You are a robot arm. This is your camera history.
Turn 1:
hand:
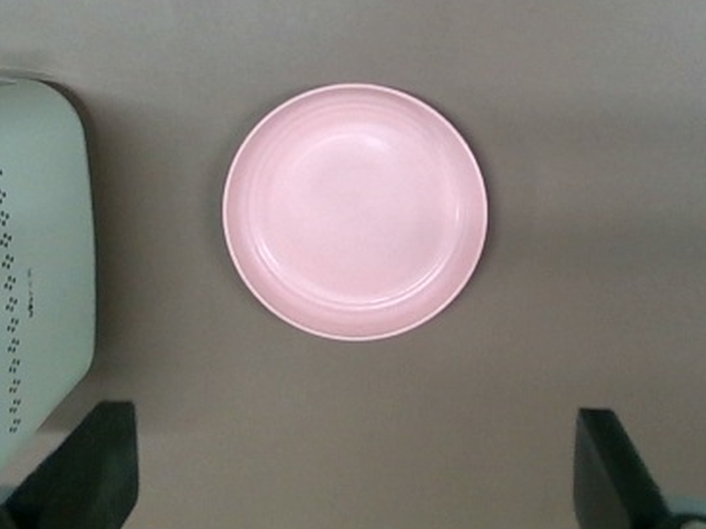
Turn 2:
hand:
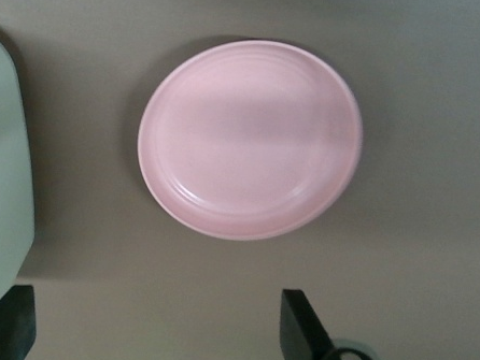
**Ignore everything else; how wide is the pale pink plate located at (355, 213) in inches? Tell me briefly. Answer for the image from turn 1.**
8 inches, roughly.

